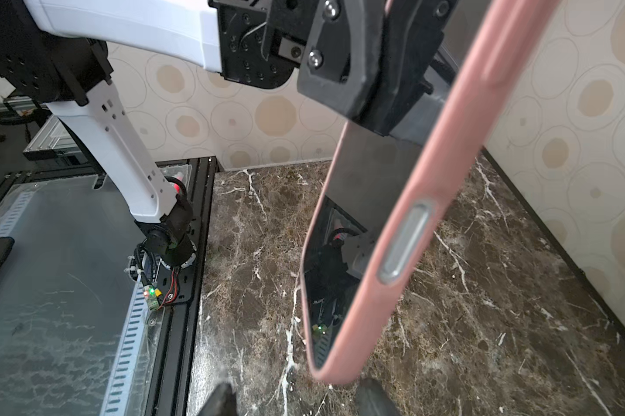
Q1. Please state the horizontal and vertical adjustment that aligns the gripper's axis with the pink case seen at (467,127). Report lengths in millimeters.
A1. Right 33mm and up 78mm.

